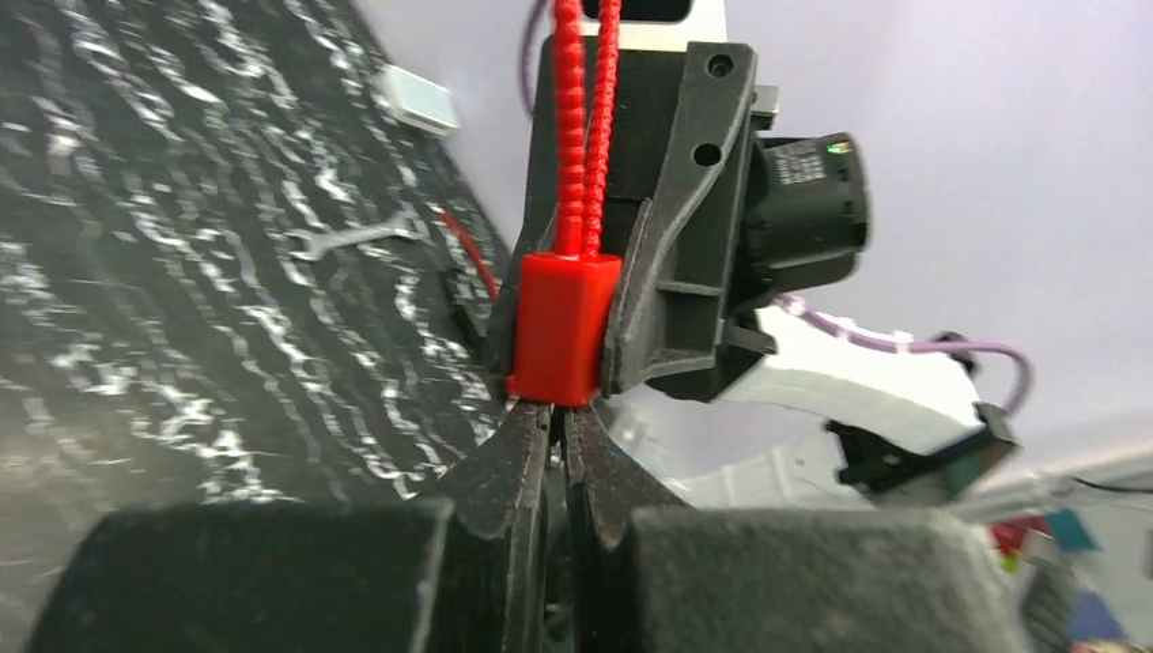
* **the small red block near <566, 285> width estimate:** 0.7 inches
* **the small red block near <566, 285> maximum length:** 1.2 inches
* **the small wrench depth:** 26.5 inches
